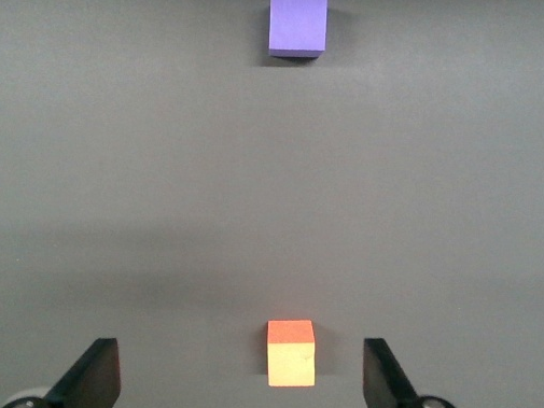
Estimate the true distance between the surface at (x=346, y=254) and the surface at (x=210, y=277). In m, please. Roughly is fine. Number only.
0.19
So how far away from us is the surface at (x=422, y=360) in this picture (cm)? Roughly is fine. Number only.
60
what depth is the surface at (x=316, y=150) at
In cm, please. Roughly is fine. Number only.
54
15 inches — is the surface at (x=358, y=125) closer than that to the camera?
No
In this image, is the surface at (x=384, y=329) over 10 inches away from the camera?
Yes
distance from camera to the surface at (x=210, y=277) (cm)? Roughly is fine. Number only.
58
